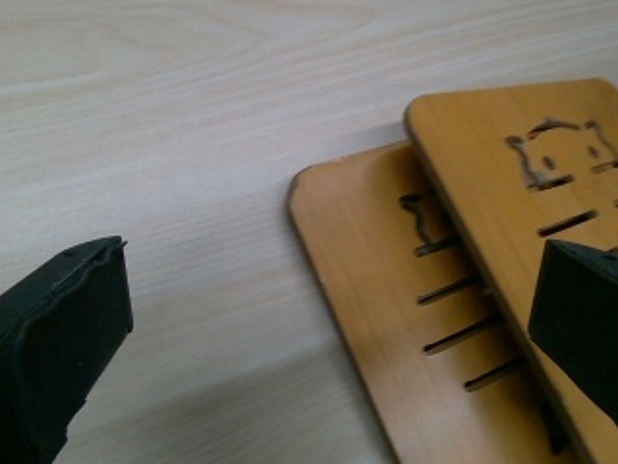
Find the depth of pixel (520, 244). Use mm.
About 133 mm from the camera.

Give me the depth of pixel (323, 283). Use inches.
5.4 in.

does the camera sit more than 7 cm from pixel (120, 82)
Yes

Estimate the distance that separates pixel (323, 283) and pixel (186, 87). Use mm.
The distance is about 94 mm.

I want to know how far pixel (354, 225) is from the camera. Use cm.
The depth is 14.6 cm.

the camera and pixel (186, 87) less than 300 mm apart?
Yes

